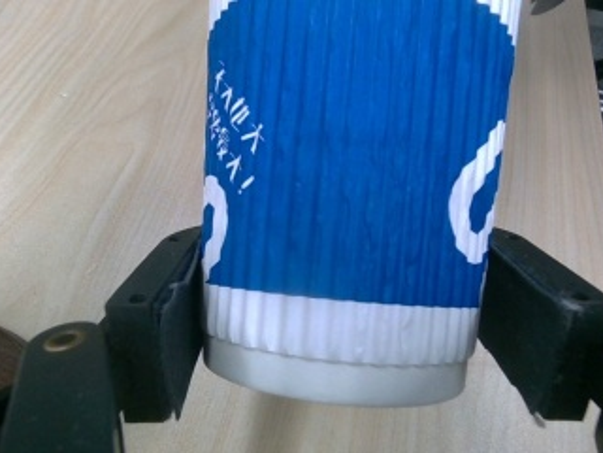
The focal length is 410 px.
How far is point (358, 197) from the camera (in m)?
0.06
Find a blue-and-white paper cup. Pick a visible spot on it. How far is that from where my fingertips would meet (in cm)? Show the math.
Where the fingertips would meet: at (334, 253), depth: about 11.4 cm
Blue-and-white paper cup: at (357, 99), depth: about 6.0 cm
Ahead = object depth - fingertip depth = 6.0 - 11.4 = -5.4 cm
Right of the fingertips: about -0.1 cm
Down from the fingertips: about -2.6 cm
Distance = sqrt(ahead^2 + right^2 + down^2) = sqrt((-5.4)^2 + (-0.1)^2 + (-2.6)^2) = 6.0 cm
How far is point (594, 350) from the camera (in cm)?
6.2
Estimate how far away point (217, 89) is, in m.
0.07
